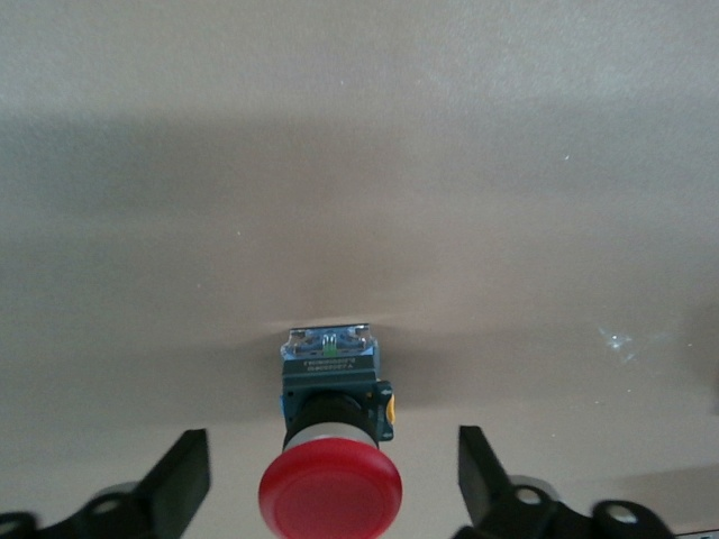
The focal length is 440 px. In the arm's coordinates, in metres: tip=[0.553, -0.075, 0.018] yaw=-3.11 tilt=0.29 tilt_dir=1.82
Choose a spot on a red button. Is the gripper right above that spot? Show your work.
Red button: at (330, 491)
Where the gripper would land: (334, 392)
Error right in the image ≈ 0.000 m
Error up in the image ≈ 0.023 m, after correcting for the viewing angle (in raw pixels, the point is below the landing spot)
Image right, in the arm's axes = (cos(yaw), sin(yaw)) = (cos(-3.11), sin(-3.11)) = (-1.000, -0.032)
Image up, in the arm's axes = (-sin(yaw), cos(yaw)) = (0.032, -1.000)
Move = error right × image right + error up × image up = 0.000 × (-1.000, -0.032) + 0.023 × (0.032, -1.000) = (0.001, -0.023) m
Target = tip + move = (0.553, -0.075) + (0.001, -0.023) = (0.554, -0.098) m
Distance to move = √(0.001² + (-0.023)²) = 0.023 m
Lined up (within 0.02 m)? 0.023 ≥ 0.02, so no
